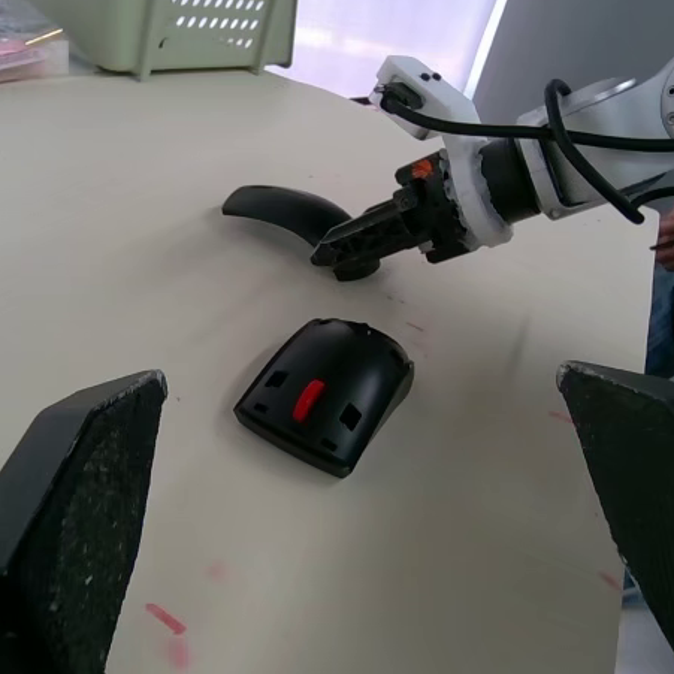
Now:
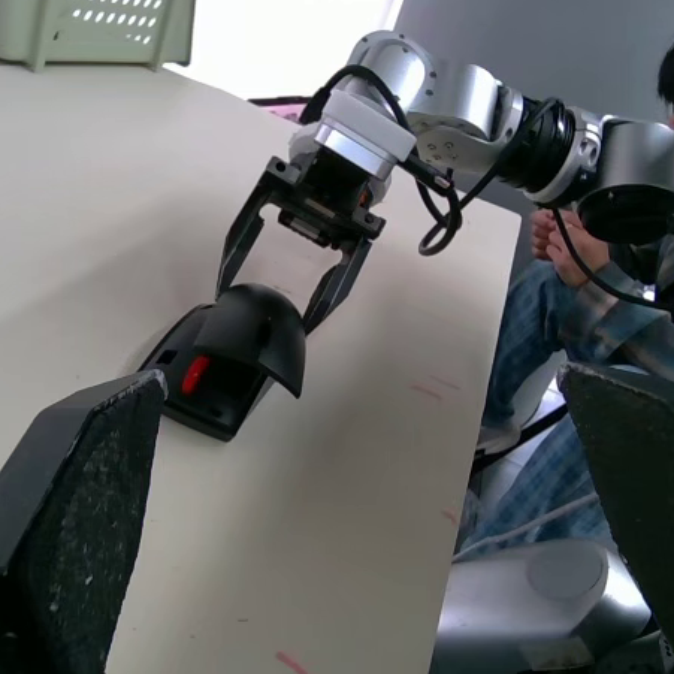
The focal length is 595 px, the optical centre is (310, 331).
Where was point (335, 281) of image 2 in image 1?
moved
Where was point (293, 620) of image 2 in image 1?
out of view
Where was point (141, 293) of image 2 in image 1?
[245, 307]
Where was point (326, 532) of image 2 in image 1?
[459, 595]
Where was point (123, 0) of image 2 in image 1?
[226, 4]
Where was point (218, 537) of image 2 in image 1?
[335, 597]
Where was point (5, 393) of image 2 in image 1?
hidden
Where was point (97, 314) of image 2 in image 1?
[200, 330]
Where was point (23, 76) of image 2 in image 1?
[129, 87]
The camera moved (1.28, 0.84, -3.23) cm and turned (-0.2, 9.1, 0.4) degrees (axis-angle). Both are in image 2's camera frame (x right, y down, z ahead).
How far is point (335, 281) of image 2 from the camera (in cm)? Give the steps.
Match in image 1: it moved, so can't triangulate
Depth: about 35.3 cm
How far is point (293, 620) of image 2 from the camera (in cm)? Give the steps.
Match in image 1: out of view, so can't triangulate
Depth: about 20.9 cm
